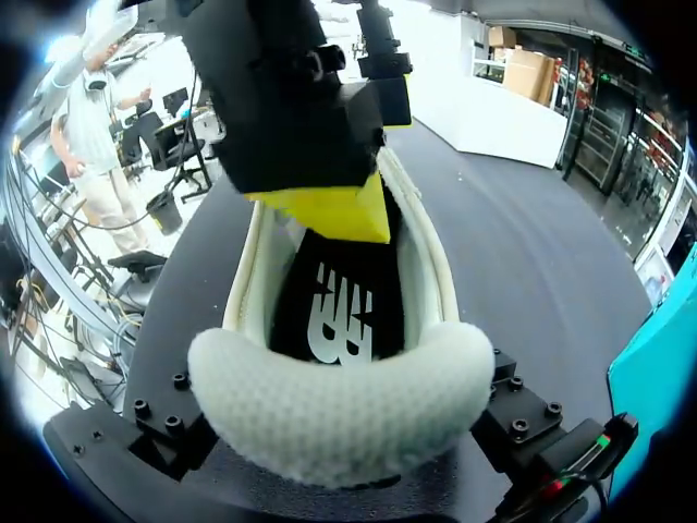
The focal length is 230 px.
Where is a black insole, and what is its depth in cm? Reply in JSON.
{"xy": [325, 326], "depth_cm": 10.1}
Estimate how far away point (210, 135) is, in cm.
176.4
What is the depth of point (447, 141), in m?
0.39
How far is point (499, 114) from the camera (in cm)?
29.2
